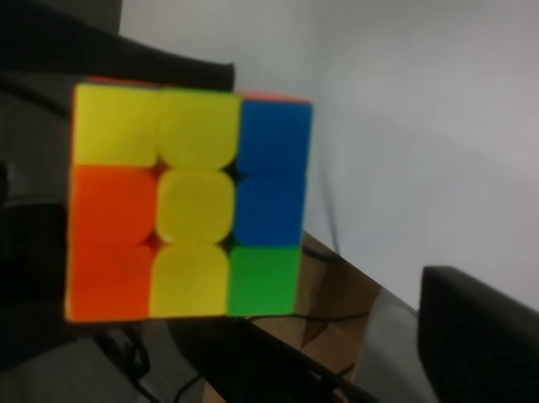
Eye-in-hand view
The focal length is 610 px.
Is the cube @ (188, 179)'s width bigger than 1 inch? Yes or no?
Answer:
Yes
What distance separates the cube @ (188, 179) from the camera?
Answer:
Roughly 12.8 centimetres
